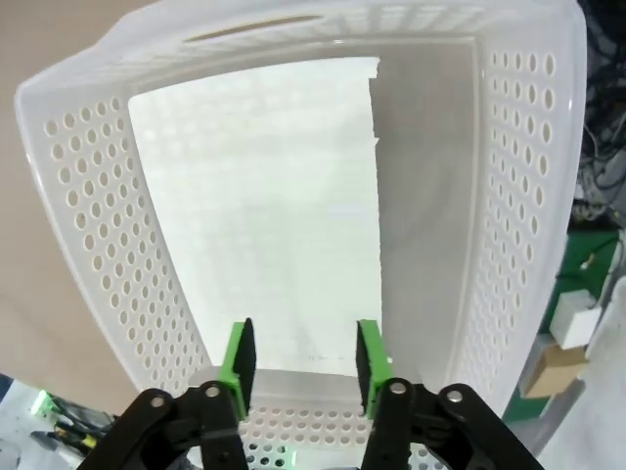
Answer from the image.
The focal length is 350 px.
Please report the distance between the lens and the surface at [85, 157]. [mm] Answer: 145
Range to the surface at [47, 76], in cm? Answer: 9.7
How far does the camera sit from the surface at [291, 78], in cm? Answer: 15.8
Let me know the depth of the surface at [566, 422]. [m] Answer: 1.327
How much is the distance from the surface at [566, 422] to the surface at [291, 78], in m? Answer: 2.032
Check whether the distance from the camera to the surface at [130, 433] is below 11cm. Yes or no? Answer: Yes
